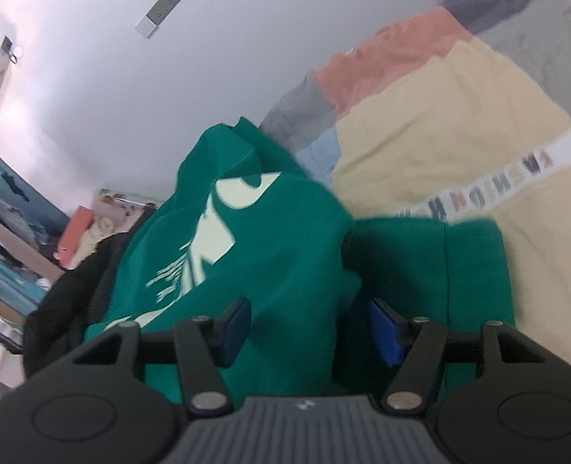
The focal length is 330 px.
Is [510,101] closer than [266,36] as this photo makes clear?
Yes

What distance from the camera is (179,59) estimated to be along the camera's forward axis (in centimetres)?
135.6

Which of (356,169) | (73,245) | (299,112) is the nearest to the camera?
(356,169)

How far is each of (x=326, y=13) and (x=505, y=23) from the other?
1.149 meters

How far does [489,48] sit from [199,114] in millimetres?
1489

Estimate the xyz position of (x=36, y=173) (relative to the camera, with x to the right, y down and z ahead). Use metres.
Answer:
(-1.764, -0.404, 1.818)

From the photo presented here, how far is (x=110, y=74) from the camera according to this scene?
1396 millimetres

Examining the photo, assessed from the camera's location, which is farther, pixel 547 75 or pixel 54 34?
pixel 54 34

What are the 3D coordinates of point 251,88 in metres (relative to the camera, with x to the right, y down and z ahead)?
(-0.165, -0.673, 1.444)

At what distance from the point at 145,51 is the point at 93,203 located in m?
1.045

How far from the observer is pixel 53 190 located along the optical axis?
191.2 cm

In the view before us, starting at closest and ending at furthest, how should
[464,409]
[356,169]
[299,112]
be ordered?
[464,409], [356,169], [299,112]

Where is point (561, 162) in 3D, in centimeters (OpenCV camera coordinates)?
(18.5, -4.7, 16.1)

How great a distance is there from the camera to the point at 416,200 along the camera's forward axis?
0.250 metres

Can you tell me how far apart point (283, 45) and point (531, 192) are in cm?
139.2

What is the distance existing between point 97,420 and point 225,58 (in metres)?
1.565

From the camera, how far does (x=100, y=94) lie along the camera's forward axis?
4.820 ft

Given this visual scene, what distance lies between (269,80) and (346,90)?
113.1cm

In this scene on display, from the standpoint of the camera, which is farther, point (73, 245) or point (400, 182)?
point (73, 245)

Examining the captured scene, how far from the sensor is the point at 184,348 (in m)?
0.078

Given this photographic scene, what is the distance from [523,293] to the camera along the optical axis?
0.474ft

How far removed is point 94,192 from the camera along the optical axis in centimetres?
190.6

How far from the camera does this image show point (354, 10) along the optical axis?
115.6 cm
